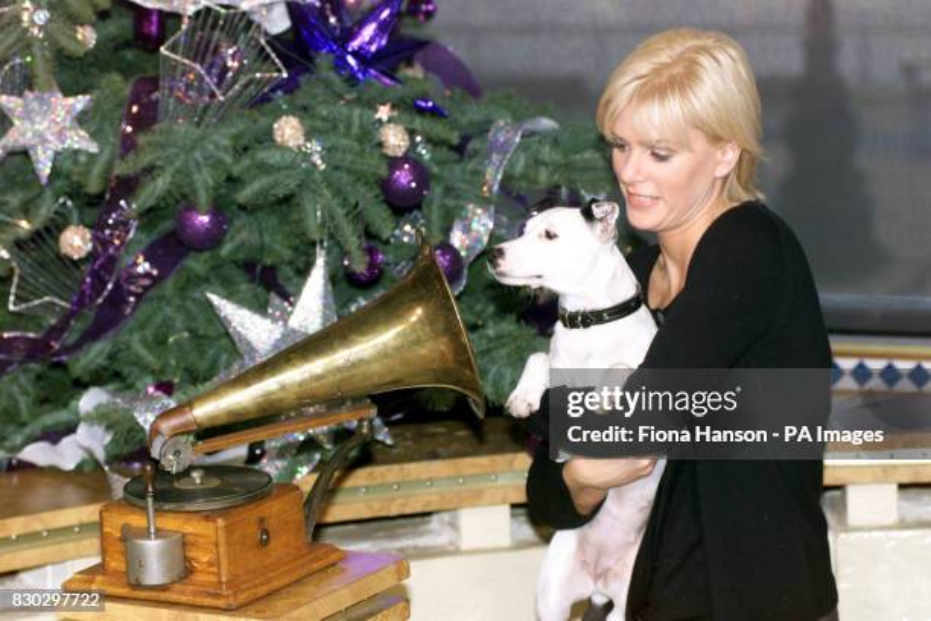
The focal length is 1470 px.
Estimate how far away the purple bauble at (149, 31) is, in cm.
298.6
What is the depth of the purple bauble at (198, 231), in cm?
268.4
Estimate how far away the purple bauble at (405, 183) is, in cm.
276.2
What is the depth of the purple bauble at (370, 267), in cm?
284.4
